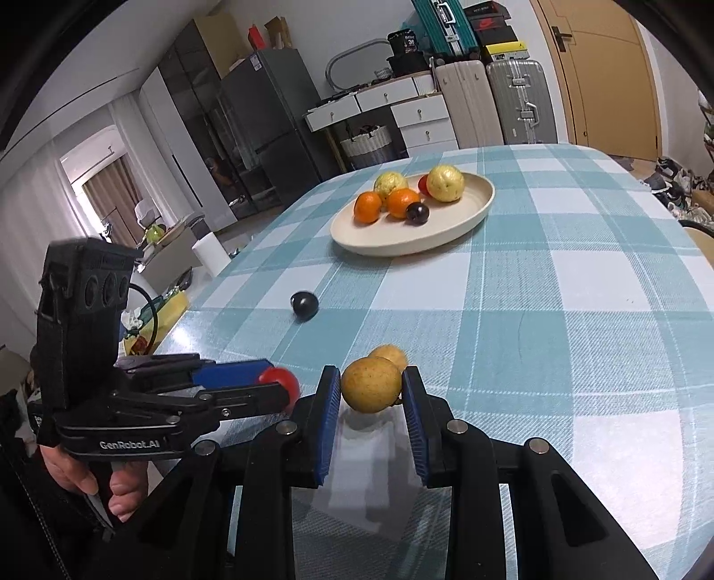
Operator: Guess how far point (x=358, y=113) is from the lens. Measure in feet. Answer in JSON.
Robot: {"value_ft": 5.1}
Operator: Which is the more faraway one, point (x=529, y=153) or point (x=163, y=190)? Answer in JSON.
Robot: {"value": "point (x=163, y=190)"}
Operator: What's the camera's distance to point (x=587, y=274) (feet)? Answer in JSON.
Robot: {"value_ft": 0.5}
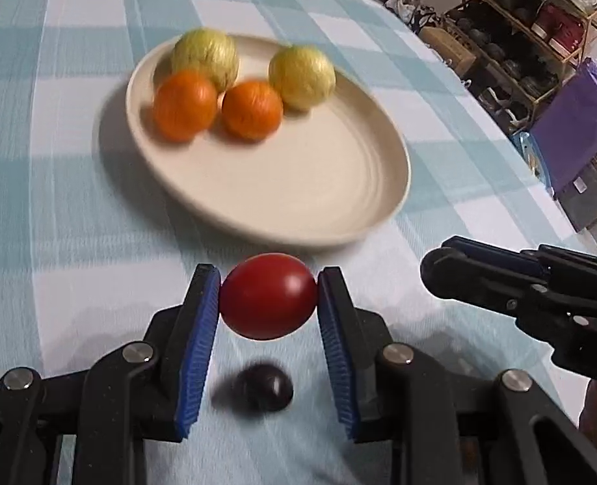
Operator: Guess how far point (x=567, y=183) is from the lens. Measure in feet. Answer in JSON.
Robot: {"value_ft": 4.9}
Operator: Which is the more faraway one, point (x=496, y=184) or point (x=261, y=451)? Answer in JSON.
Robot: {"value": "point (x=496, y=184)"}
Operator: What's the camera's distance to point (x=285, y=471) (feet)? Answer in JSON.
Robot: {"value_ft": 0.6}
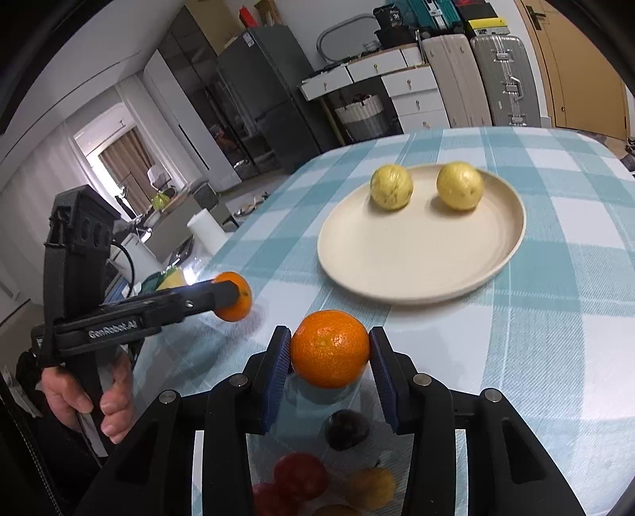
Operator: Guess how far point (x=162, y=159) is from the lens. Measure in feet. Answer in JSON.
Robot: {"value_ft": 8.6}
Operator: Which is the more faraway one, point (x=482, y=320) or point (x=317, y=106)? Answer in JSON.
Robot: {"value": "point (x=317, y=106)"}
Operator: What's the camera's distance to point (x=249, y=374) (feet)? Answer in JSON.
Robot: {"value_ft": 0.3}
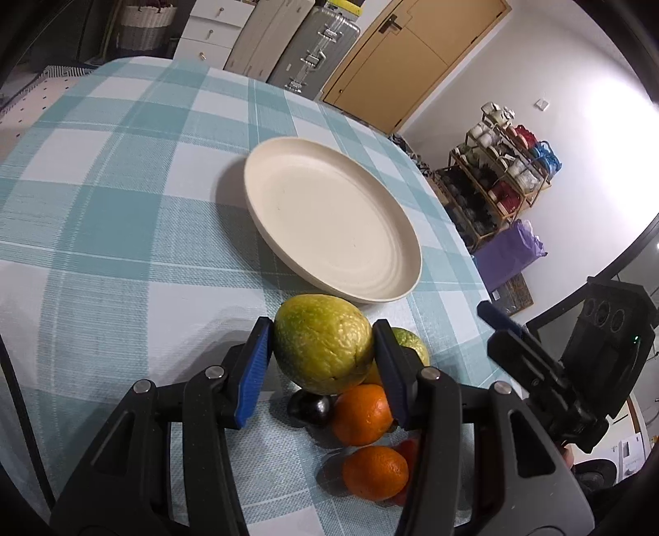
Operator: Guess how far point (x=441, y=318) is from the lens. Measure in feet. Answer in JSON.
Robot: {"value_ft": 1.0}
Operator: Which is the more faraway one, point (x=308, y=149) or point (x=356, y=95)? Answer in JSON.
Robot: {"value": "point (x=356, y=95)"}
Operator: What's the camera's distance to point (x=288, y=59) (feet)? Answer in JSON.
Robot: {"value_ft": 4.0}
